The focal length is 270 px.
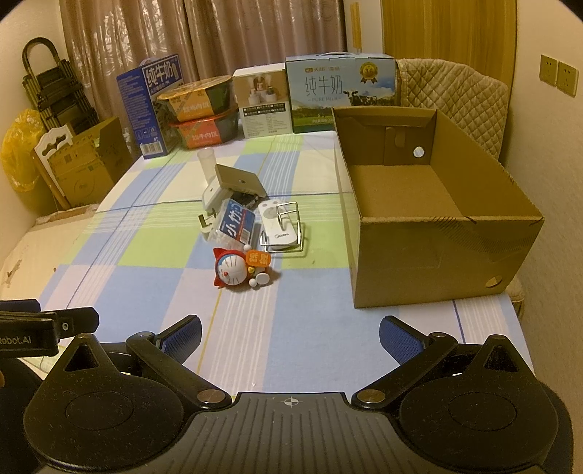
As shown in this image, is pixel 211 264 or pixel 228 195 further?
pixel 228 195

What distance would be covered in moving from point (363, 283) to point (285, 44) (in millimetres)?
1545

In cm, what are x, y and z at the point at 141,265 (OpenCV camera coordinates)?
(-24.9, 2.2, 40.2)

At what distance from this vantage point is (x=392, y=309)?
11.82 inches

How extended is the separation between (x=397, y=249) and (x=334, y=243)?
15.7 cm

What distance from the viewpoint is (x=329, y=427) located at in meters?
0.048

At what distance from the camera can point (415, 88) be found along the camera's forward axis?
0.637 metres

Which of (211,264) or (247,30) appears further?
(247,30)

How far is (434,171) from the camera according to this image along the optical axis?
19.38 inches

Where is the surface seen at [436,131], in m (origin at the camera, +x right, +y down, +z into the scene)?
(0.285, -0.238, 0.442)

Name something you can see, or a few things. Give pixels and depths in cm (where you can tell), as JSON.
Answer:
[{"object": "wire rack", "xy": [300, 229]}, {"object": "checked cloth", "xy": [153, 284], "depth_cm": 37.0}]

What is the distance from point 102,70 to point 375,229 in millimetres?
2135

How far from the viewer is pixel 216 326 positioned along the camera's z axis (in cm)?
31.2

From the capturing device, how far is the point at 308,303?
0.323 metres

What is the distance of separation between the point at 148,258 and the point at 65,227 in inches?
45.42

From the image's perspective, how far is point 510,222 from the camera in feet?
0.656

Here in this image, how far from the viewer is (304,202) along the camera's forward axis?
468mm

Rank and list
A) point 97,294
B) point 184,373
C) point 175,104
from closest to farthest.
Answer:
point 184,373, point 97,294, point 175,104
